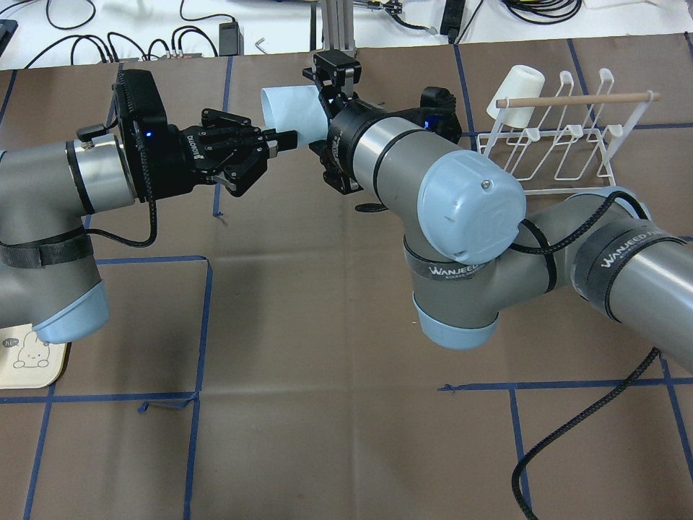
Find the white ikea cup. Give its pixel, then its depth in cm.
(522, 81), 81.9 cm
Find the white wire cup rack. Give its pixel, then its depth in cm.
(572, 144), 95.0 cm
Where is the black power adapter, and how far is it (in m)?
(230, 38), 1.209 m
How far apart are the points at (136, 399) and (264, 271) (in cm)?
28.7
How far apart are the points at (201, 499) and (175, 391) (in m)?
0.165
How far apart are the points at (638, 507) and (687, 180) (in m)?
0.568
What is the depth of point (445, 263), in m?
0.409
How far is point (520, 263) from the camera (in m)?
0.441
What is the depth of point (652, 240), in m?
0.387
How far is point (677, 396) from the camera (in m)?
0.758
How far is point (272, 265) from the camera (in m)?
0.882
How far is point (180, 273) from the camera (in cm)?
88.9
